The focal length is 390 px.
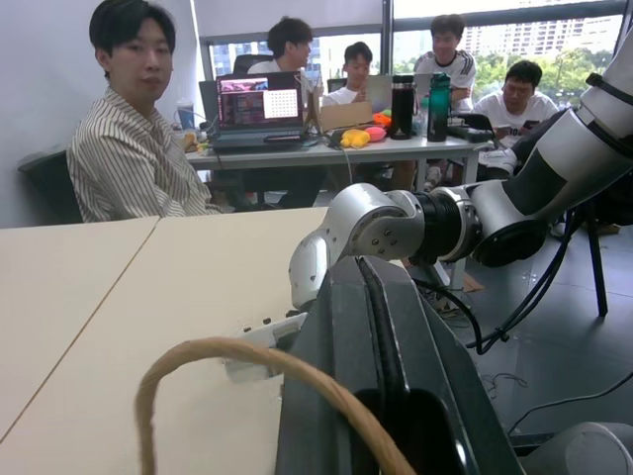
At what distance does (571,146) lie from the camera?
0.975 feet

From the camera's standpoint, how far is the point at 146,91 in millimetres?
910

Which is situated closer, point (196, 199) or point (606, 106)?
point (606, 106)

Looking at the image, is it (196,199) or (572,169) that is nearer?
(572,169)

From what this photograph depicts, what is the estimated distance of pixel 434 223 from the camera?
0.324 m

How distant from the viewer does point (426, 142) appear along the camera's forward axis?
3.641ft

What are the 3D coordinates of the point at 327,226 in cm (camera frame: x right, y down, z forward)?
(0.9, -1.0, 32.4)

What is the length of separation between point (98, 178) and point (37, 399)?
0.628 meters

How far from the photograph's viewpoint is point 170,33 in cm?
90.4

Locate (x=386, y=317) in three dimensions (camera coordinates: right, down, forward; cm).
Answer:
(1.2, 1.4, 6.8)

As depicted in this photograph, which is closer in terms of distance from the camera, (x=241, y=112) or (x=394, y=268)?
(x=394, y=268)

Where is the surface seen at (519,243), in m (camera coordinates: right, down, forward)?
(0.177, 0.005, 0.339)

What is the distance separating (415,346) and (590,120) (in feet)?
1.027

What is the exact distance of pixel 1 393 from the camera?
1.176 feet

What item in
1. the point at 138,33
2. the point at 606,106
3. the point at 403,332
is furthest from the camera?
the point at 138,33

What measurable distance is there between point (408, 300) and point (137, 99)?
1.006 meters

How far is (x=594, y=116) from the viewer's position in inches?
11.27

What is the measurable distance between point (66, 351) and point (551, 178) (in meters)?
0.497

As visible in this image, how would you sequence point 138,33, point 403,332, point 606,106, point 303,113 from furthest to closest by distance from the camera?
point 303,113, point 138,33, point 606,106, point 403,332

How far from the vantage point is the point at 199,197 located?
103.0cm

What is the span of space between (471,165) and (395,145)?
8.72 inches

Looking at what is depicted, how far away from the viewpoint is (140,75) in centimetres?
88.7

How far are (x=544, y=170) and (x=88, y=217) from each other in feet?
3.097
